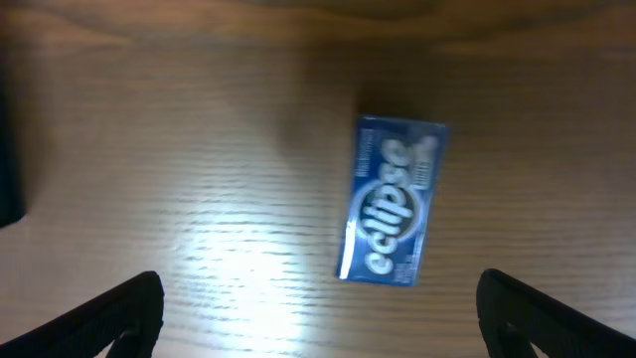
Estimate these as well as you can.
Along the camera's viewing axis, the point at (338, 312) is 7.0 inches out.
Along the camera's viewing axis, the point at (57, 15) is 5.8 inches out.
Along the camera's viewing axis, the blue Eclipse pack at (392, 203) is 5.5 inches out.
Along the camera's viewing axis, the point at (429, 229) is 6.5 inches out.
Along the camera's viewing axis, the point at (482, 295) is 3.5 inches out.
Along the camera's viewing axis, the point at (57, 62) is 6.0 inches out.
